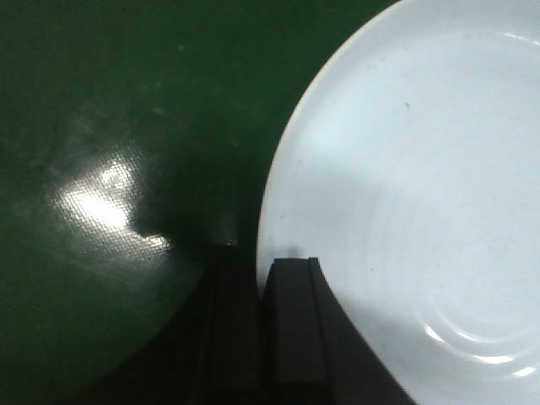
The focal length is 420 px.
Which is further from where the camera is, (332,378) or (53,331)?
(53,331)

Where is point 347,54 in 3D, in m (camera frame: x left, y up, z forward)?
(-0.026, 0.041, 0.130)

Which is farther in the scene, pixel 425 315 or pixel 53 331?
pixel 425 315

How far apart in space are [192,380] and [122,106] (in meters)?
0.10

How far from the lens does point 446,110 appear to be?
0.15 m

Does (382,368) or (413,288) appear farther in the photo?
(413,288)

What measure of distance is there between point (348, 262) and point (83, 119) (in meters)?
0.10

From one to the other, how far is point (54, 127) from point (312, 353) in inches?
4.07

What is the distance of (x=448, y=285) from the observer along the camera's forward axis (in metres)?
0.16

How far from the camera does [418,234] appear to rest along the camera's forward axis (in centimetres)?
15.2

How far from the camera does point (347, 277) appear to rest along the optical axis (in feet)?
0.48

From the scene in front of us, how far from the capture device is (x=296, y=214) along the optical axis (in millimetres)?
141

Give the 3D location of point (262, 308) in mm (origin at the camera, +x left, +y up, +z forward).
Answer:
(0, -30, 100)

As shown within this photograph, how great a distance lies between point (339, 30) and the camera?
146 millimetres

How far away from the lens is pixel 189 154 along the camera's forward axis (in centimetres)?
13.7

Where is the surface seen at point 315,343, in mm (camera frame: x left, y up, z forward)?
(-11, -32, 85)

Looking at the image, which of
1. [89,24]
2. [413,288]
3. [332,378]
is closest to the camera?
[332,378]

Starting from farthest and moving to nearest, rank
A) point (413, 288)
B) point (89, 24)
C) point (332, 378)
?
point (413, 288)
point (89, 24)
point (332, 378)

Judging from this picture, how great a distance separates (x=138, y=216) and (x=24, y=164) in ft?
0.12

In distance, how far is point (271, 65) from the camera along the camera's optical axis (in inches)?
5.56

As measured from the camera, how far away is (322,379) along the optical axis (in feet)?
0.24

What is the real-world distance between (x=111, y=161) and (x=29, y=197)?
1.06 inches

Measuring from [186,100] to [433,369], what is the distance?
0.432 feet
